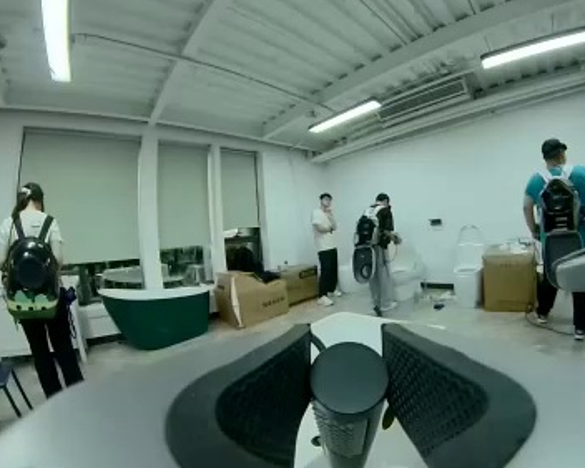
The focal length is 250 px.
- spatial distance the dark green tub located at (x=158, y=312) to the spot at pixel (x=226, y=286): 0.8 metres.
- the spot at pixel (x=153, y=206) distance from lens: 3.1 metres.
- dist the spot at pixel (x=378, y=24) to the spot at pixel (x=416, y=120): 1.6 metres.
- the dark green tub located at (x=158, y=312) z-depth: 2.5 metres.
